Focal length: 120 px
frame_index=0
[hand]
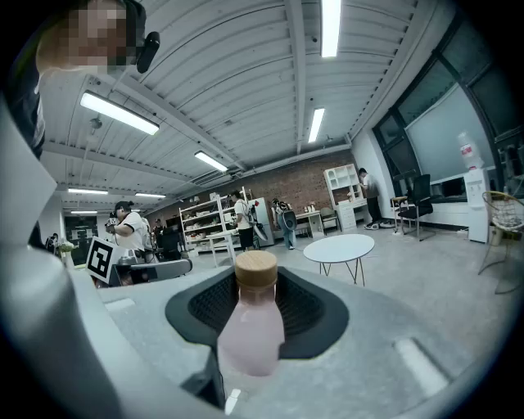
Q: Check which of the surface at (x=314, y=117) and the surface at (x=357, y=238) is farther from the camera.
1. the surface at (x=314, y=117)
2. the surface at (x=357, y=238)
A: 1
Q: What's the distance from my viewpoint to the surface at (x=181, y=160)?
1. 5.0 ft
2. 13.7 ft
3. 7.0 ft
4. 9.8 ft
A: 4
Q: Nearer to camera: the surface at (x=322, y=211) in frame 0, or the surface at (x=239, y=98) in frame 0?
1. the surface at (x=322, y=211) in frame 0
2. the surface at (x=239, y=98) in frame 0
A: 2
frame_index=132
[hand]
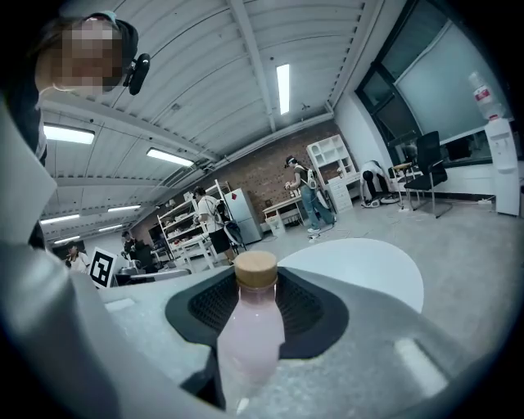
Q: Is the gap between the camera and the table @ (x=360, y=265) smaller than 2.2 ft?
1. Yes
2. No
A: 1
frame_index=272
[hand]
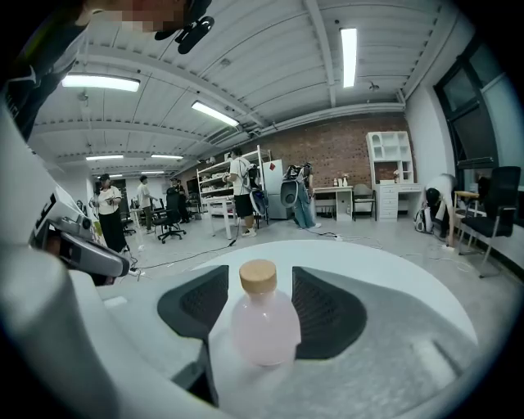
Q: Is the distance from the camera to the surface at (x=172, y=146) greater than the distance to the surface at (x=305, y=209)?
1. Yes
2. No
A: 1
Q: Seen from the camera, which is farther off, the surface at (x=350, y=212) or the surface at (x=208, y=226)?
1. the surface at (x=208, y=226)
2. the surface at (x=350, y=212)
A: 1
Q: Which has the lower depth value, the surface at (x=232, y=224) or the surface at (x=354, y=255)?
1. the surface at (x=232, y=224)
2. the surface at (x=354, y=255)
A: 2
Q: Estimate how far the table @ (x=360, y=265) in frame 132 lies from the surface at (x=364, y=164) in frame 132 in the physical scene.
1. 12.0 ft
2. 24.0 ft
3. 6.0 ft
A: 1
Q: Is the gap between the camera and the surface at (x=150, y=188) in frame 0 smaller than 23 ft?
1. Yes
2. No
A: 1
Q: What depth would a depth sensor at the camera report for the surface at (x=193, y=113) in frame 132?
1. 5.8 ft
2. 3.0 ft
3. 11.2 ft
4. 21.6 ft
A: 1
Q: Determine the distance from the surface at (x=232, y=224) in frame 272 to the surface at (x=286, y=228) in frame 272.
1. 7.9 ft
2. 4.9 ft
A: 2
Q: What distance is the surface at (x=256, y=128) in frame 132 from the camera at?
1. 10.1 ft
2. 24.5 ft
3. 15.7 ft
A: 1
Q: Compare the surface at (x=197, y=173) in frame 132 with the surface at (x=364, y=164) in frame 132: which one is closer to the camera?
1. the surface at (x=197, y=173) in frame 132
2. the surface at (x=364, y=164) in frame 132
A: 2
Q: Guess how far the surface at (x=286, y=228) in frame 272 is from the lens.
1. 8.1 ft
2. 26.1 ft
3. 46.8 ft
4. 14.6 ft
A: 1
